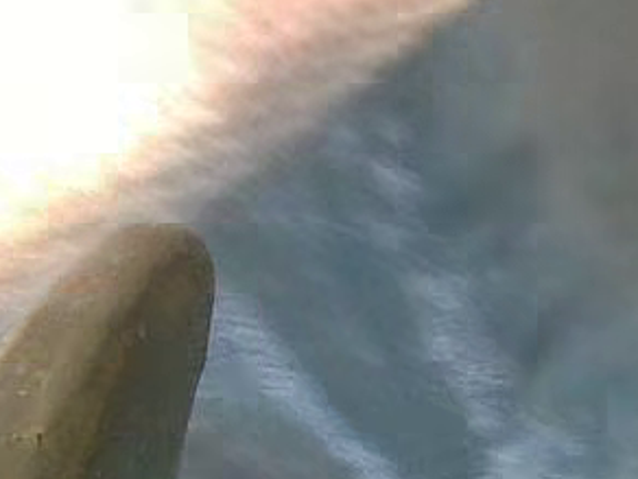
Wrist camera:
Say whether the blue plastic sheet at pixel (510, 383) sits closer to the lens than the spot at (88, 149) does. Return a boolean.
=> False
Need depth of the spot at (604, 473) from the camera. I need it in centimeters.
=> The camera is 34.7 centimeters from the spot at (604, 473).
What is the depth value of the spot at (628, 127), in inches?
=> Roughly 11.6 inches.
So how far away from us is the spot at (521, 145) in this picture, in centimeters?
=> 26.9 centimeters from the camera.
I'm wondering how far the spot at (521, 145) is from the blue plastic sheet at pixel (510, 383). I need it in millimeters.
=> It's about 85 millimeters.
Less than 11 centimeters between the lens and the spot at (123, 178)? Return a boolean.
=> False
